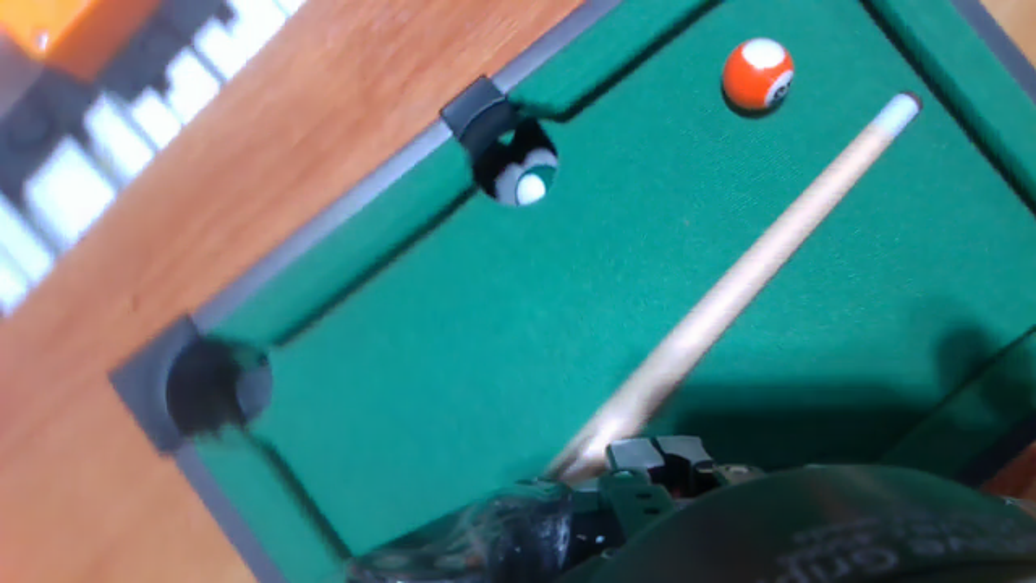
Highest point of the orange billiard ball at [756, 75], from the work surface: 2.9 inches.
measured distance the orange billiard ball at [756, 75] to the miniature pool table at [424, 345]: 6.6 inches.
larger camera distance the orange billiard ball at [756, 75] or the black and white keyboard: The black and white keyboard.
